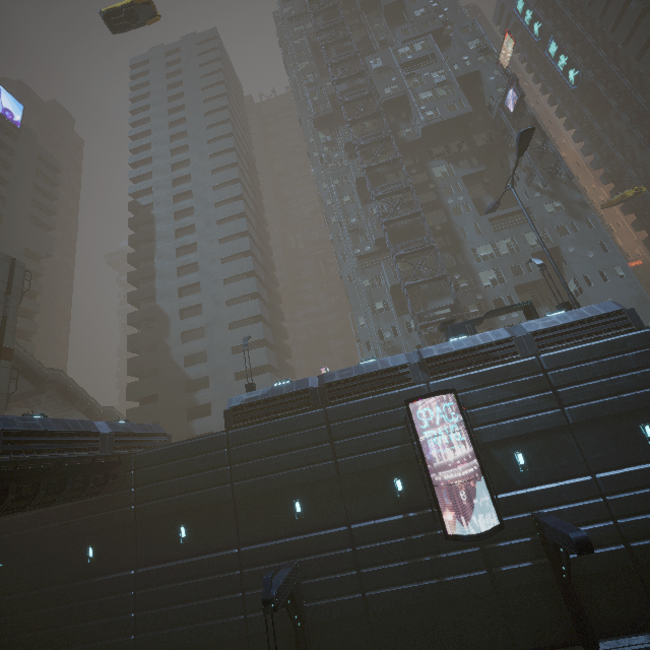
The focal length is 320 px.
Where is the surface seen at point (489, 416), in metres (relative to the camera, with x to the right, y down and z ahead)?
(8.56, 4.79, 16.95)

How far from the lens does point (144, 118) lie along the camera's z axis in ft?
173

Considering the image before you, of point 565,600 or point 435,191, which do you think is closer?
point 565,600

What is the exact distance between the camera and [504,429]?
54.6ft

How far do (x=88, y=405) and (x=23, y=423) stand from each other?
21.1 m

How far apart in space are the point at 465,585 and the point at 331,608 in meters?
6.37

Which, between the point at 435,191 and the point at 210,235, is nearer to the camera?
the point at 435,191

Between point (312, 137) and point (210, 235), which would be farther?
point (312, 137)

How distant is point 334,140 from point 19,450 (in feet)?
148

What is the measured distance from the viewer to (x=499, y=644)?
1420 cm

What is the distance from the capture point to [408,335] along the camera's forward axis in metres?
33.6

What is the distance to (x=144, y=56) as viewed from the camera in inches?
2301

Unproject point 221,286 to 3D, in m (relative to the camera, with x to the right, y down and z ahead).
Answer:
(-12.53, -4.63, 39.50)

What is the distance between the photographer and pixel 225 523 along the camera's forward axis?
17.8 meters

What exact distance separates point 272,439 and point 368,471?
5.59 meters

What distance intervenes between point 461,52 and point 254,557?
2297 inches

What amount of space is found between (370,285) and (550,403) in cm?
2236

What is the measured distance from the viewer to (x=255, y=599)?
53.1 ft

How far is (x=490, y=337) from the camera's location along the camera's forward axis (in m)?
18.8

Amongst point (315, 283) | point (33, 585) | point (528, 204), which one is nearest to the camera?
point (33, 585)

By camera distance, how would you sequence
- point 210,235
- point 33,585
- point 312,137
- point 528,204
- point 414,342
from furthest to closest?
1. point 312,137
2. point 210,235
3. point 528,204
4. point 414,342
5. point 33,585

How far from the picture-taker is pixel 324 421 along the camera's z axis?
1838cm

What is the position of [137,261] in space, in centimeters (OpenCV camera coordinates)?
(-2513, -851, 4359)
